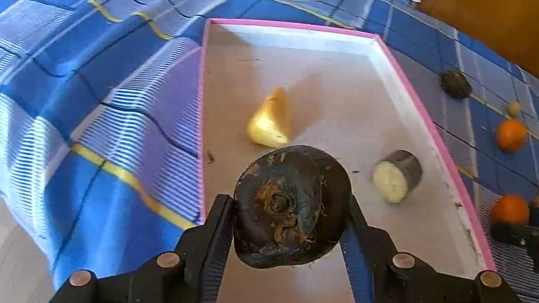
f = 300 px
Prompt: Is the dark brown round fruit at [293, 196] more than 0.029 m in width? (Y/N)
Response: Y.

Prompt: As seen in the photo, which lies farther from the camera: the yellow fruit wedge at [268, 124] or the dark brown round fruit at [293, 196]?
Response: The yellow fruit wedge.

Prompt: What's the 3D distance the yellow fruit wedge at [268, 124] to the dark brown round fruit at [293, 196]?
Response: 99 mm.

